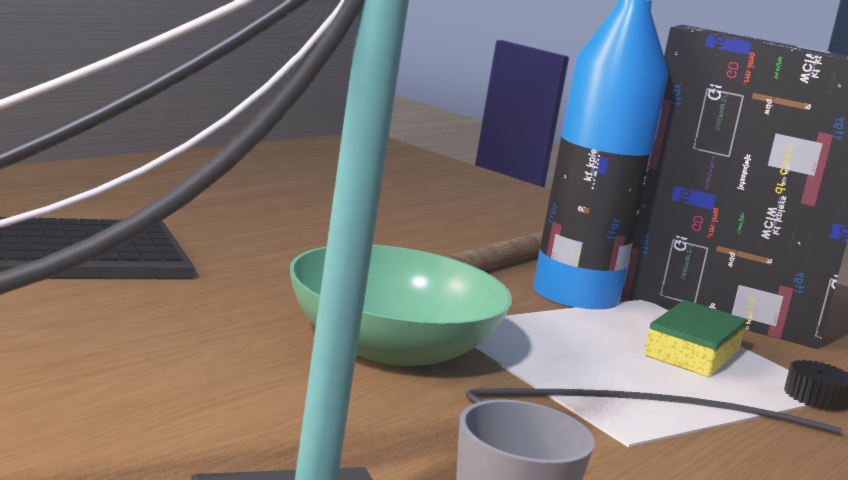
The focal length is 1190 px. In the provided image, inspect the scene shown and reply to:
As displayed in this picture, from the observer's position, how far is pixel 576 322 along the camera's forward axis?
110.5cm

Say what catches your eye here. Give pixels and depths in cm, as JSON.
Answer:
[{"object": "sponge", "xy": [695, 337], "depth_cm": 102.0}, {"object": "bowl", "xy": [413, 297], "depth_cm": 104.4}]

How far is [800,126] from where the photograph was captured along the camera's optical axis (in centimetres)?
110.7

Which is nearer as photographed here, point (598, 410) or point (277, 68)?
point (598, 410)

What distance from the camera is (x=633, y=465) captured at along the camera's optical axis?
840mm

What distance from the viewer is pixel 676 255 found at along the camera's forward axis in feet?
3.86

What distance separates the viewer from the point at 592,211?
112.0cm

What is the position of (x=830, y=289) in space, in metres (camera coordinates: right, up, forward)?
(0.387, -0.047, 1.128)

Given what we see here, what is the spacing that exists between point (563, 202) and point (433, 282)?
16.9cm

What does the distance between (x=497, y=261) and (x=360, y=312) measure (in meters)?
0.60

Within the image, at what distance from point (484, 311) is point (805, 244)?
341 millimetres

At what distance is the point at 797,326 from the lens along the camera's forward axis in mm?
1147

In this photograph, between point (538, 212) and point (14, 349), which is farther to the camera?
point (538, 212)

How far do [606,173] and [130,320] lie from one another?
0.45m

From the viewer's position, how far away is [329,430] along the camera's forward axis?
2.099 ft

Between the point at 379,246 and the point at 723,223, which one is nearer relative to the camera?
the point at 379,246

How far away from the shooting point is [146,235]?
110.8 centimetres

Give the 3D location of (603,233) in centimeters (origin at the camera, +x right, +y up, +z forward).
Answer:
(17.0, 0.6, 112.6)
